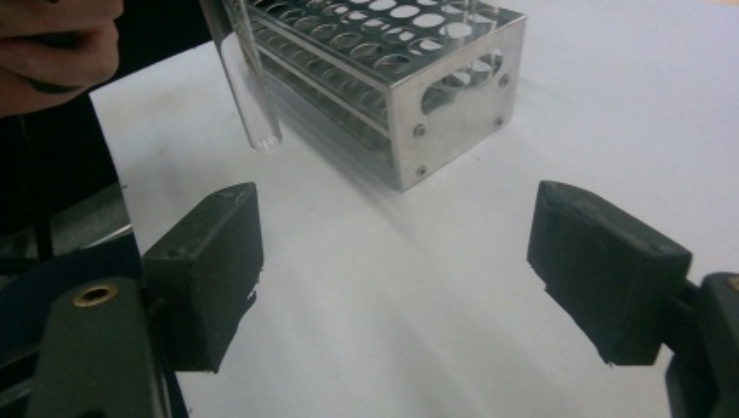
The 3D distance between the white table seen at <609, 103> and the surface at <527, 105> comes to 5.4 cm.
Along the camera's viewing axis, the white table seen at <609, 103> is 26.4 cm out.
The range from the camera to the surface at <267, 162> is 28.3 cm.
The surface at <501, 65> is at a depth of 22.8 cm.
Judging by eye, the surface at <527, 105> is 27.8 cm from the camera.
The range from the camera to the surface at <420, 178> is 24.2 cm.
The z-distance from the camera to the surface at <483, 56> is 22.4 cm.
